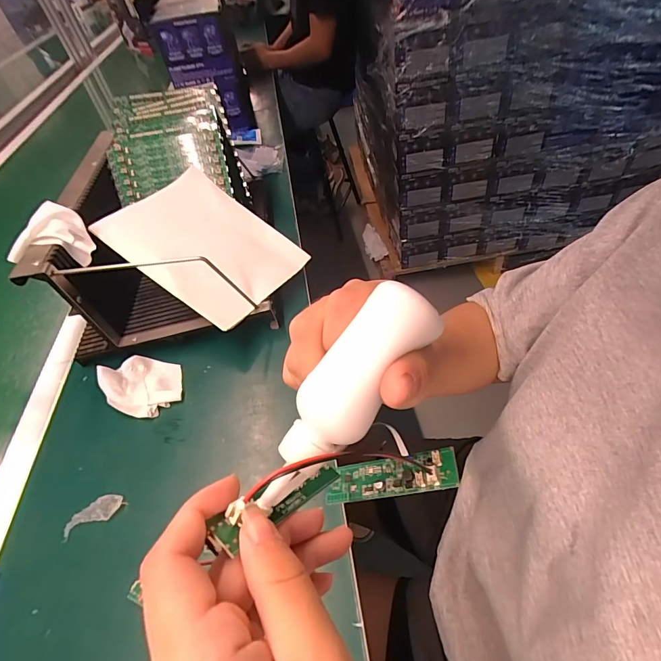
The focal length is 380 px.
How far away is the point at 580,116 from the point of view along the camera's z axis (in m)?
1.123

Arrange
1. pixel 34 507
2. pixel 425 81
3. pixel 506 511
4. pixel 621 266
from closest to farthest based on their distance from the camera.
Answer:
pixel 621 266, pixel 506 511, pixel 34 507, pixel 425 81

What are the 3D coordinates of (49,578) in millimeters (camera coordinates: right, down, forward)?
(-266, 235, 385)

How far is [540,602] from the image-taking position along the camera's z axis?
253 millimetres

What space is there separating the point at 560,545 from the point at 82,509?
17.71 inches

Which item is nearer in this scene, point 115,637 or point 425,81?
point 115,637

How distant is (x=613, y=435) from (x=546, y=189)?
1337 mm

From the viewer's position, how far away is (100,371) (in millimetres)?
490

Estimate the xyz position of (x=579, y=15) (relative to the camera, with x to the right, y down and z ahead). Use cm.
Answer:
(65.7, -82.9, 95.2)

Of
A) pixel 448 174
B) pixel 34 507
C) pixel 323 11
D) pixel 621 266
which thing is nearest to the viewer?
pixel 621 266

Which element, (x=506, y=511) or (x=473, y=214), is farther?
(x=473, y=214)

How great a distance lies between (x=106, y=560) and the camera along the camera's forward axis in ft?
1.282

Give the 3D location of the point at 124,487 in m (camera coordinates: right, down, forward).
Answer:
(-0.224, 0.171, 0.435)

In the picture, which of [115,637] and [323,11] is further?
[323,11]

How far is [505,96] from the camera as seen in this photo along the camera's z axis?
109.1cm

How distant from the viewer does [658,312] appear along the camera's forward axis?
0.217m

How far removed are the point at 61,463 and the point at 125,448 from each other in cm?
7.4

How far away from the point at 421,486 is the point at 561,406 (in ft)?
0.406

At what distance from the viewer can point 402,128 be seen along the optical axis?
1.113m

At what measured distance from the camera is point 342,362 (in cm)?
15.2

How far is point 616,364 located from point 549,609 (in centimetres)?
16.3

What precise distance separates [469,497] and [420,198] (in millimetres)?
1113

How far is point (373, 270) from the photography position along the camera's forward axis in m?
1.630
